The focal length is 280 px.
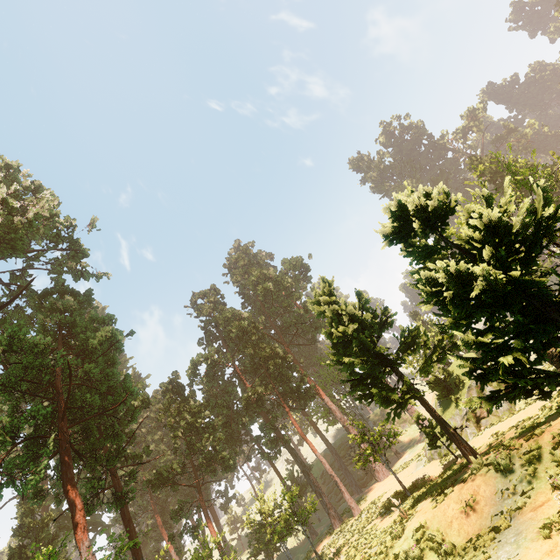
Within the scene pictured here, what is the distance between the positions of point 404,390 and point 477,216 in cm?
1058

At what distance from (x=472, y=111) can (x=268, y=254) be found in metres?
63.4

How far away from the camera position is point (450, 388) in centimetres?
2525

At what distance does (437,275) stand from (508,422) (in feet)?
70.8

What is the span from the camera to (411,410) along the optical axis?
4409cm

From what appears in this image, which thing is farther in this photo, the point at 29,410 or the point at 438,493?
the point at 29,410

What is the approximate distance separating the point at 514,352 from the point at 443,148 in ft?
303

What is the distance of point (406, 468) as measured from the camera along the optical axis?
2734 cm

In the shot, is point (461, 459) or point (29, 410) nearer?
point (29, 410)

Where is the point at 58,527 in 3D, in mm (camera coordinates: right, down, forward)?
(-32901, 36664, 41531)

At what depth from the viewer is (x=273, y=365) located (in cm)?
3366

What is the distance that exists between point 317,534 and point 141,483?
31413 mm

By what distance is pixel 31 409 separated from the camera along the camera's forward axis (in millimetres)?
16297

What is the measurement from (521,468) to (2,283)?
39.1 meters

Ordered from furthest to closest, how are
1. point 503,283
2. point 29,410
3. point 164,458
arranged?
point 164,458 → point 29,410 → point 503,283

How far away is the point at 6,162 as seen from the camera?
30250 millimetres

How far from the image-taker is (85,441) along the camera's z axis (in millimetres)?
21344

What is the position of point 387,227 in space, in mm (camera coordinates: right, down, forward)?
(2159, -1049, 5641)

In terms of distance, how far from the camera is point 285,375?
35.2 metres

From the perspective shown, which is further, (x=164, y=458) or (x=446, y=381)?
(x=164, y=458)

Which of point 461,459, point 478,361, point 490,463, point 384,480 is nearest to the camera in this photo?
point 478,361

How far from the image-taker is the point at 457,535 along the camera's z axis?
847 centimetres

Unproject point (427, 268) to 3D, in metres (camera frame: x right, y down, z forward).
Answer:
(6.18, -0.50, 11.74)
